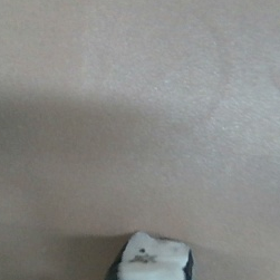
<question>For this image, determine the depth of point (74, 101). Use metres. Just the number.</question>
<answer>0.163</answer>
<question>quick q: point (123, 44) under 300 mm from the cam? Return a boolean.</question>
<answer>true</answer>
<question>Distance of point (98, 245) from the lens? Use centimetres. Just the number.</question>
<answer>16.6</answer>
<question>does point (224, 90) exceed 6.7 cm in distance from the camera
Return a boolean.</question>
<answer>true</answer>
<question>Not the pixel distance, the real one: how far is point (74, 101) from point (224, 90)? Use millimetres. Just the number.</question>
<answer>57</answer>
